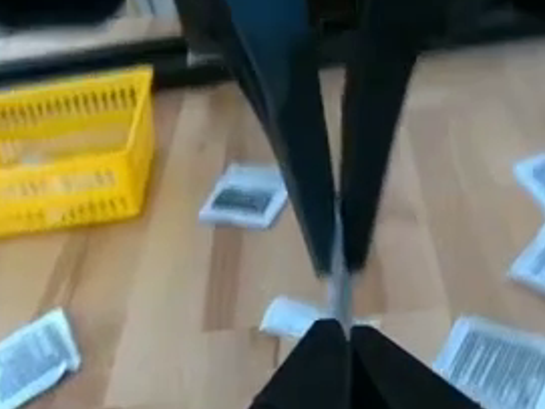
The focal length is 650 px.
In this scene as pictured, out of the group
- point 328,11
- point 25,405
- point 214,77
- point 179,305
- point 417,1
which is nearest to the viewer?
point 417,1

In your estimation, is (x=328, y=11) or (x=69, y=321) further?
(x=69, y=321)

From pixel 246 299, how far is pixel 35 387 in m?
0.118

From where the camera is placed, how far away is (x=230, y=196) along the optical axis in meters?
0.435

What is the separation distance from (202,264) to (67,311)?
3.20 inches

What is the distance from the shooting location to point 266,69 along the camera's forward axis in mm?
144

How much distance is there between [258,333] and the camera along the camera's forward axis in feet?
1.106

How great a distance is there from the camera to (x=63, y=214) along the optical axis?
0.429m

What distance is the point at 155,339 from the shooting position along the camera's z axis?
0.346 meters

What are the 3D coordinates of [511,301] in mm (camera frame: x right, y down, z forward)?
(121, 49, 323)

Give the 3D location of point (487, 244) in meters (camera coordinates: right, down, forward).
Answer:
(0.120, 0.023, 0.357)

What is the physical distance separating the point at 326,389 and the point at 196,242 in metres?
0.330

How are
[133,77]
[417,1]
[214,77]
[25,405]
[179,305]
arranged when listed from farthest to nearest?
1. [214,77]
2. [133,77]
3. [179,305]
4. [25,405]
5. [417,1]

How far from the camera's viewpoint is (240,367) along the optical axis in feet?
1.054

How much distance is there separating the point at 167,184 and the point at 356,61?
0.327m

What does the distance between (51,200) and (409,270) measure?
22.9 cm

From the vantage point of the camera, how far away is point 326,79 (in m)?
0.537

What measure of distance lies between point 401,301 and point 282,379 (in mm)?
264

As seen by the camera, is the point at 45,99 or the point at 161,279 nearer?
the point at 161,279

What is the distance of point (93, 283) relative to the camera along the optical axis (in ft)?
1.284

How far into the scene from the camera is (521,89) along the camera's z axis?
1.568ft

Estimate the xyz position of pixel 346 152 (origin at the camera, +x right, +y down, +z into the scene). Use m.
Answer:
(0.017, -0.012, 0.146)
